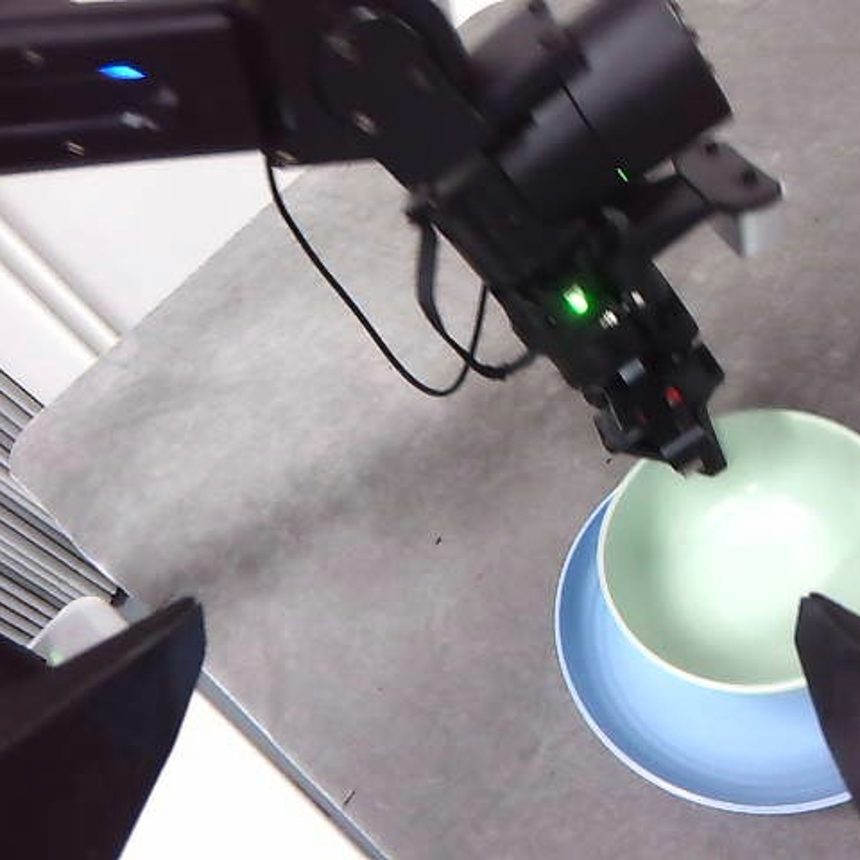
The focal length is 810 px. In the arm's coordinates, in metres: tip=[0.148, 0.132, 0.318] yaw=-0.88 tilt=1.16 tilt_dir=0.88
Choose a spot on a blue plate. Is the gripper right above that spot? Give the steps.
Blue plate: at (726, 751)
Going straight down, the gripper lands: below the picture
Error right in the picture ≈ -0.005 m
Error up in the picture ≈ 0.088 m
Picture right, in the arm's axes = (cos(yaw), sin(yaw)) = (cos(-0.88), sin(-0.88)) = (0.637, -0.771)
Picture up, in the arm's axes = (-sin(yaw), cos(yaw)) = (0.771, 0.637)
Move = error right × picture right + error up × picture up = -0.005 × (0.637, -0.771) + 0.088 × (0.771, 0.637) = (0.065, 0.060) m
Goal = tip + move = (0.148, 0.132) + (0.065, 0.060) = (0.213, 0.192) m
Length of the move = √(0.065² + 0.060²) = 0.088 m
Lined up (within 0.02 m)? 0.088 ≥ 0.02, so no
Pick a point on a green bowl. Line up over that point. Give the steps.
Green bowl: at (710, 563)
Going straight down, the gripper lands: below the picture
Error right in the picture ≈ 0.008 m
Error up in the picture ≈ 0.174 m
Picture right, in the arm's axes = (cos(yaw), sin(yaw)) = (cos(-0.88), sin(-0.88)) = (0.637, -0.771)
Picture up, in the arm's axes = (-sin(yaw), cos(yaw)) = (0.771, 0.637)
Move = error right × picture right + error up × picture up = 0.008 × (0.637, -0.771) + 0.174 × (0.771, 0.637) = (0.139, 0.105) m
Goal = tip + move = (0.148, 0.132) + (0.139, 0.105) = (0.287, 0.237) m
Length of the move = √(0.139² + 0.105²) = 0.174 m
Lined up already (within 0.02 m)? 0.174 ≥ 0.02, so no
